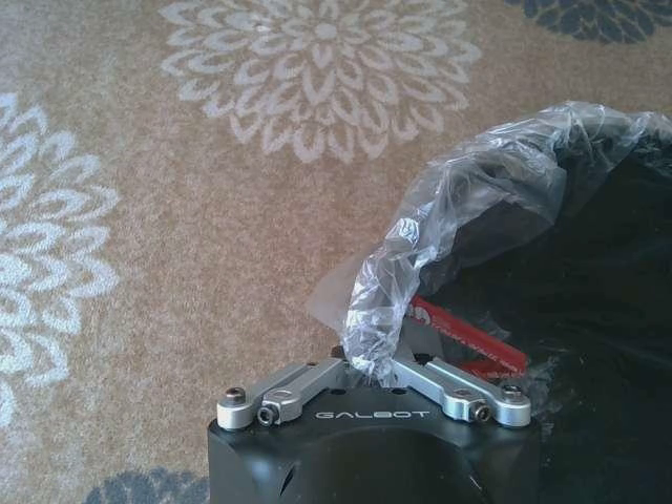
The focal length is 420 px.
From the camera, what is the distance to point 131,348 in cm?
41.6

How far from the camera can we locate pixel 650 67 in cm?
62.0

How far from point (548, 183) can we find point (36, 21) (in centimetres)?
67.4

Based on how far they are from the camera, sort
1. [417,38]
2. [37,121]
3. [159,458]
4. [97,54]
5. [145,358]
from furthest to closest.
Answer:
[417,38] > [97,54] > [37,121] > [145,358] > [159,458]

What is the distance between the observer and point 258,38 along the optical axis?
570 mm

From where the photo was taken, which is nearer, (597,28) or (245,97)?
(245,97)

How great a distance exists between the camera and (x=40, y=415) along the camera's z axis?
1.271 ft

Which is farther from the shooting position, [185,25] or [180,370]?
[185,25]

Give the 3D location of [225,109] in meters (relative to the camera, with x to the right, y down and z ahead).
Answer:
(-0.143, -0.190, 0.524)

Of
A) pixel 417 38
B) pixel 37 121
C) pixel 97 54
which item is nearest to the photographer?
pixel 37 121

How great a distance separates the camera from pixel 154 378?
1.339 ft

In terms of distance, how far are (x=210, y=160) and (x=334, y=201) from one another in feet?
0.517

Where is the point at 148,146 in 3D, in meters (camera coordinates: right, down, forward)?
(-0.228, -0.135, 0.496)

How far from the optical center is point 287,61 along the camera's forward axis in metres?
0.560

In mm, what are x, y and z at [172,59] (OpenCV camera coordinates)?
(-219, -264, 544)

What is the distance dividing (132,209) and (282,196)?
0.170m

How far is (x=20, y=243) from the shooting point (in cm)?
44.1

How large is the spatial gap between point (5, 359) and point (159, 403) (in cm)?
15.6

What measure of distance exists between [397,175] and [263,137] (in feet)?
0.572

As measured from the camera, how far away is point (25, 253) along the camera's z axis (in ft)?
1.436

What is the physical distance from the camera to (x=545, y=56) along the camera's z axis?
23.99 inches

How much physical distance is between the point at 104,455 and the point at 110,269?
183mm

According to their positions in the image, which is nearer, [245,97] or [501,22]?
[245,97]
